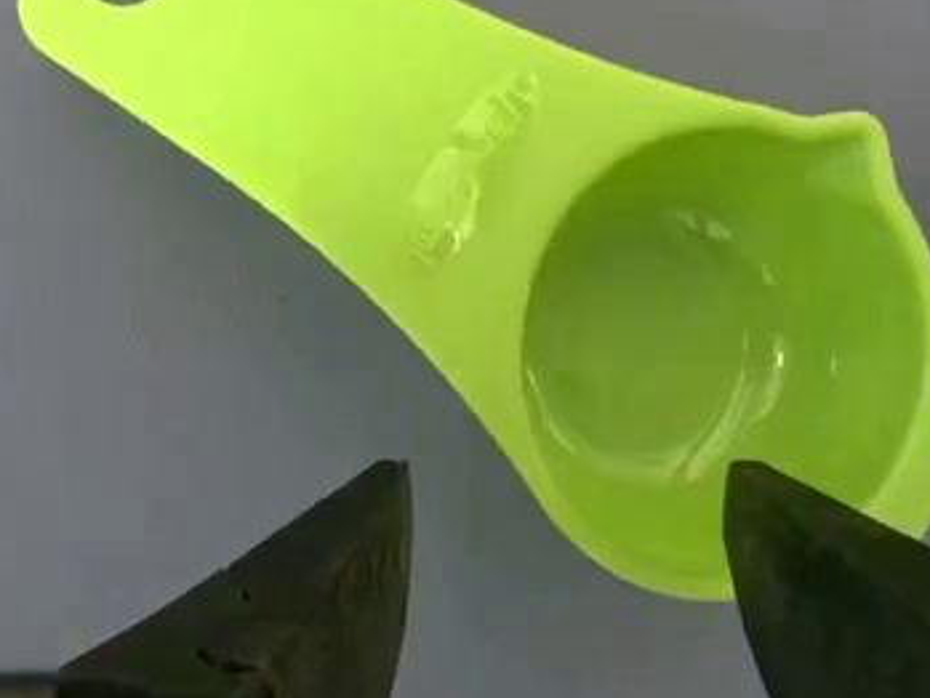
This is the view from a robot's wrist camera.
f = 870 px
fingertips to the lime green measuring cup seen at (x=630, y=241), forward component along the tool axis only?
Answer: Approximately 28 millimetres.
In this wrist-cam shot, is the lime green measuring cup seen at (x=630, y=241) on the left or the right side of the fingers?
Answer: Right.
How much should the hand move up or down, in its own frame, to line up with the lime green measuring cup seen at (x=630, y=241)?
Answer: Up by 27 millimetres.
